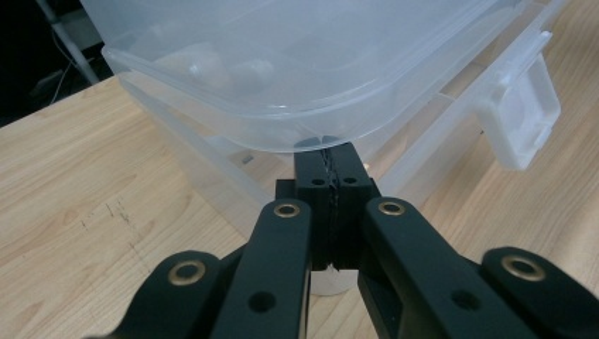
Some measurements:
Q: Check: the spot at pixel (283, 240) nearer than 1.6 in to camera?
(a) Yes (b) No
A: b
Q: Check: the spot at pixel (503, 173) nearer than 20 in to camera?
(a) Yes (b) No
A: a
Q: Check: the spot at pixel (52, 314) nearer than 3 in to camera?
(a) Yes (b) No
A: b
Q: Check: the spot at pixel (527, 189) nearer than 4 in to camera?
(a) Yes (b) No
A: b
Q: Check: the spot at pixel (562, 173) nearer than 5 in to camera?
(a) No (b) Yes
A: a
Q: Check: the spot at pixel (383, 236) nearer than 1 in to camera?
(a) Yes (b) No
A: b
